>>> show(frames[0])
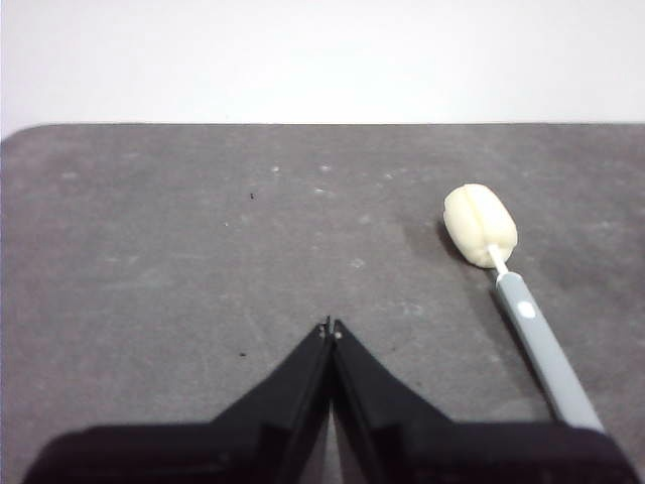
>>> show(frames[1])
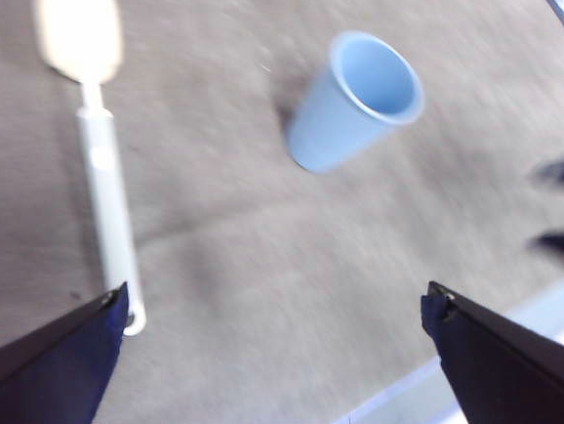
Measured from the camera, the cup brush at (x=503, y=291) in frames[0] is 339 mm away.
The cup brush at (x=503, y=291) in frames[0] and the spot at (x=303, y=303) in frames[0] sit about 148 mm from each other.
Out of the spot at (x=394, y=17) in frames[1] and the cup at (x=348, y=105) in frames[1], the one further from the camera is the spot at (x=394, y=17) in frames[1].
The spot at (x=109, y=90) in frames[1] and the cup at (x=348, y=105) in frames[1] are 195 mm apart.
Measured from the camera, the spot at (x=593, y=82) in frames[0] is 777 mm away.
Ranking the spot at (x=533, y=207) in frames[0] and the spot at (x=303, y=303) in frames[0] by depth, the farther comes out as the spot at (x=533, y=207) in frames[0].
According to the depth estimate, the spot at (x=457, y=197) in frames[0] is 415 mm from the camera.
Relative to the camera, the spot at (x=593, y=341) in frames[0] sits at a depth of 324 mm.
